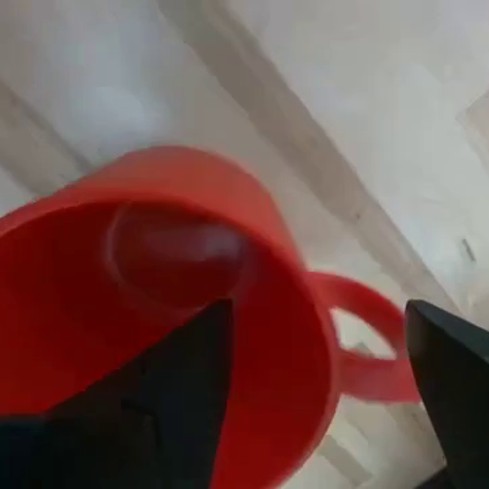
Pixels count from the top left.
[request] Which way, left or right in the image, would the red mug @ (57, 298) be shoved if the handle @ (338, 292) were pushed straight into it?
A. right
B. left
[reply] B
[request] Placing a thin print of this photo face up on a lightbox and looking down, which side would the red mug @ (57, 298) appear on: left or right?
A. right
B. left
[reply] B
